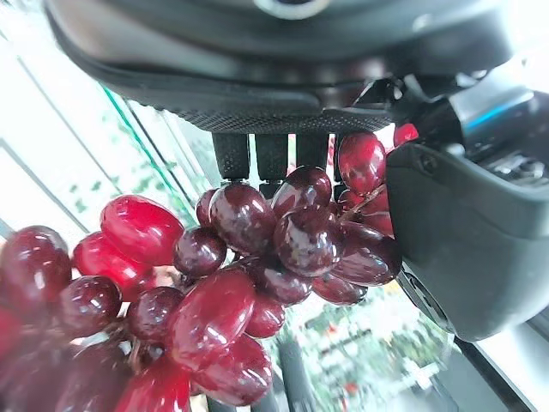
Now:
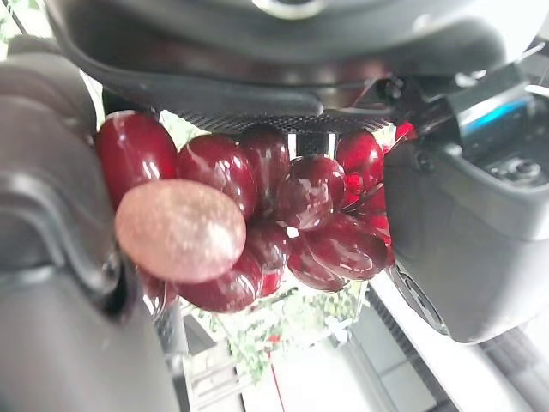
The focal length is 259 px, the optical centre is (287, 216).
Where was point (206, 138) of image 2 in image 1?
moved
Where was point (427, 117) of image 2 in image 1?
on the gripper
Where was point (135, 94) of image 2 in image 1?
on the gripper
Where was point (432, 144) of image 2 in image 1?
on the gripper
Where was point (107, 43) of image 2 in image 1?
on the gripper
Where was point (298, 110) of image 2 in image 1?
on the gripper
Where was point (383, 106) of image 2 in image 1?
on the gripper
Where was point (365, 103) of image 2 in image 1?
on the gripper
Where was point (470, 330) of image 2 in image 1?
on the gripper
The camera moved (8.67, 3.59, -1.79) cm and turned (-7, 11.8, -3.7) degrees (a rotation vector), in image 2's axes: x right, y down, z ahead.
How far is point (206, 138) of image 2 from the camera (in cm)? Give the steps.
Match in image 1: it moved, so can't triangulate
Depth by eye ≈ 8.1 cm
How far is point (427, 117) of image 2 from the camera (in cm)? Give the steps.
Match in image 1: it moves with the camera, so can't triangulate
Depth by eye ≈ 6.6 cm
